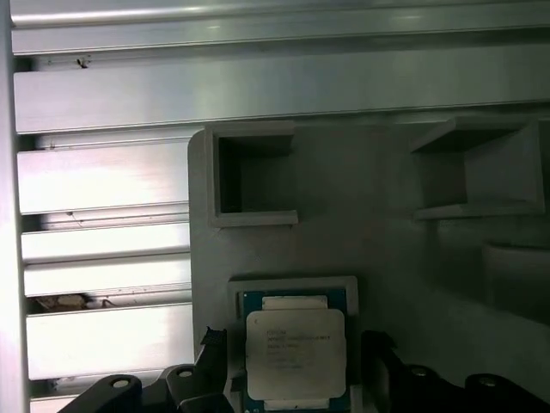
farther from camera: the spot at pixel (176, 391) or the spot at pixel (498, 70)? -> spot at pixel (498, 70)
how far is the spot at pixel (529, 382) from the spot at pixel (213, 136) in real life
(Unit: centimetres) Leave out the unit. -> 18.8
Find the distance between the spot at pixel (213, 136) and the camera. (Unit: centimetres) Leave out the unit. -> 12.5
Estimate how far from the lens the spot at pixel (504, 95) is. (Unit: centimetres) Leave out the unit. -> 17.5
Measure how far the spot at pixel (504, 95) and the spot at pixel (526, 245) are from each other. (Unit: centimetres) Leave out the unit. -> 7.7
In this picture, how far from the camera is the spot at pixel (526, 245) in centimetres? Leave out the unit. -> 16.6
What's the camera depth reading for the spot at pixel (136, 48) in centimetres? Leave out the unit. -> 17.1
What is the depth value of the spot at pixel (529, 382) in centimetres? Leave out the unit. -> 16.4
